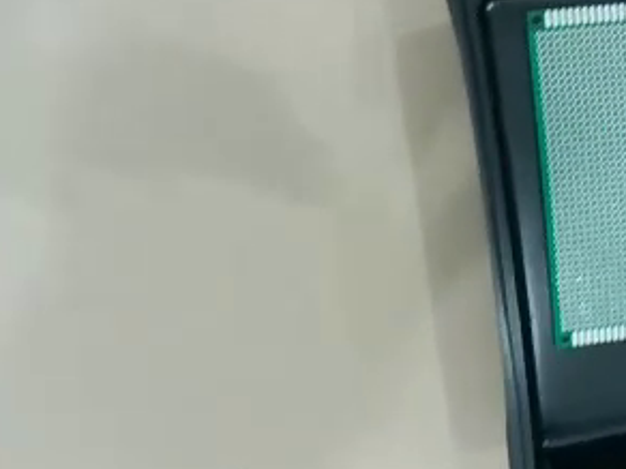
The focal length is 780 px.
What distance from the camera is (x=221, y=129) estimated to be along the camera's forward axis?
10.52 inches

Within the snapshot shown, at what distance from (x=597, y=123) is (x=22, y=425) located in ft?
0.849

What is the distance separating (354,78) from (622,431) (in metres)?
0.164

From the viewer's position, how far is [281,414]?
291 mm

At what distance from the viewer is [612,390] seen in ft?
0.878

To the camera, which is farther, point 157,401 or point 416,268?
point 157,401

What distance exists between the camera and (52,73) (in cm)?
27.2

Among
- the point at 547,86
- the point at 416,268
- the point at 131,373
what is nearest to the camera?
the point at 547,86

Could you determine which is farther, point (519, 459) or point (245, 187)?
point (245, 187)

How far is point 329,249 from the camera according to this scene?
0.272m

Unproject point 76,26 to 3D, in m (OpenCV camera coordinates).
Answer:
(-0.087, -0.074, 0.266)

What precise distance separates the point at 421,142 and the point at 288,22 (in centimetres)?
6.1

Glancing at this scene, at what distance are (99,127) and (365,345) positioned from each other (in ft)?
0.410

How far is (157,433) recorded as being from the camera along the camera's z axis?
301mm

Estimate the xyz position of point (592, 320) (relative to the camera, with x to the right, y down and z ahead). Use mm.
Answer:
(99, 31, 263)

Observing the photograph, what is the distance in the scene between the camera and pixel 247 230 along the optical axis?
0.275 m

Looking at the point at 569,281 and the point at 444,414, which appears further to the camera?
the point at 444,414

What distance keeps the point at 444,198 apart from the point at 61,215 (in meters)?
0.143

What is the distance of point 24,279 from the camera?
29.3 cm

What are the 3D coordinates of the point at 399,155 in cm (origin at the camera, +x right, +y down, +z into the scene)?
(2.9, -2.7, 26.1)

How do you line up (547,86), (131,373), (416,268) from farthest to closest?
(131,373) → (416,268) → (547,86)

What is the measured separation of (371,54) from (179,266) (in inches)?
4.05

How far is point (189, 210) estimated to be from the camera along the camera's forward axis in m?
0.276
